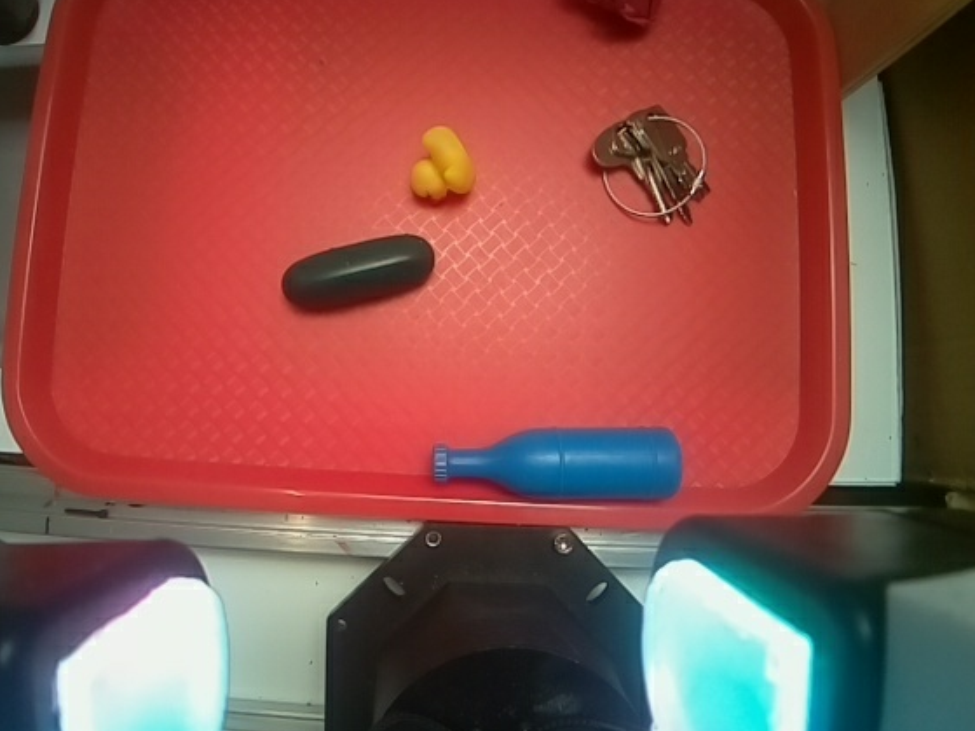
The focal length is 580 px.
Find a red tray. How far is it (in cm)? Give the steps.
Location: (199, 143)
Edge pixels: (18, 224), (845, 236)
Size in the image = √((845 - 18)² + (236 - 224)²) = 827 px
Actual size ≈ 44.7 cm
Distance from the camera = focal length · actual size / size in the image = 580 · 44.7 / 827 = 31.3 cm
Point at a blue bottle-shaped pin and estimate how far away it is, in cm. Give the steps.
Location: (564, 461)
Edge pixels: (433, 464), (681, 464)
Size in the image = 681 - 433 = 248 px
Actual size ≈ 12.0 cm
Distance from the camera = focal length · actual size / size in the image = 580 · 12.0 / 248 = 28.1 cm
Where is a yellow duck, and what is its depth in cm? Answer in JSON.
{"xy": [442, 164], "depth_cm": 30.4}
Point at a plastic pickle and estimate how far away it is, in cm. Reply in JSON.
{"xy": [356, 271], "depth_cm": 29.5}
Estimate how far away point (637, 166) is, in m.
0.31
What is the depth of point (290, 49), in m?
0.32
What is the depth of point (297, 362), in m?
0.31
